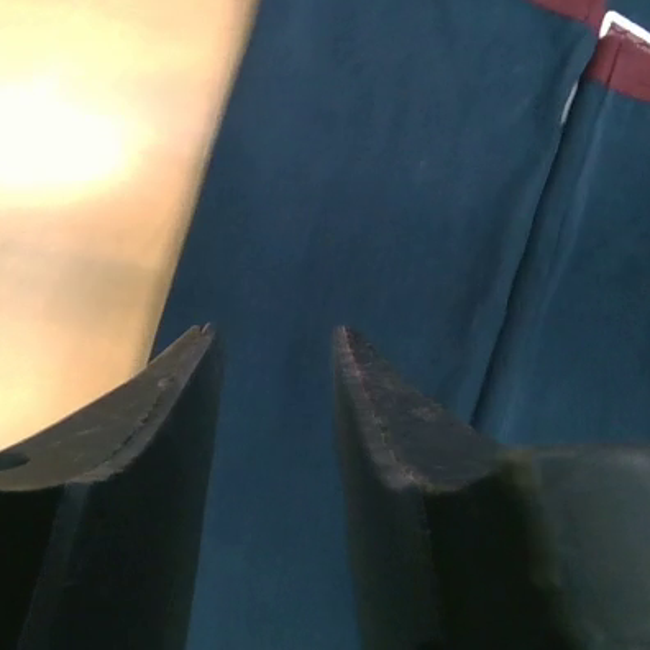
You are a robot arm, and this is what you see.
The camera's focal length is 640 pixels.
Prompt: Is the navy cloth at (402, 192) on the left or right of the gripper as seen in the photo?
(A) right
(B) left
Response: A

Prompt: How much approach distance remains between the fingertips and the navy cloth at (402, 192)?
(A) 64cm
(B) 33cm
(C) 17cm
(D) 9cm
Response: D

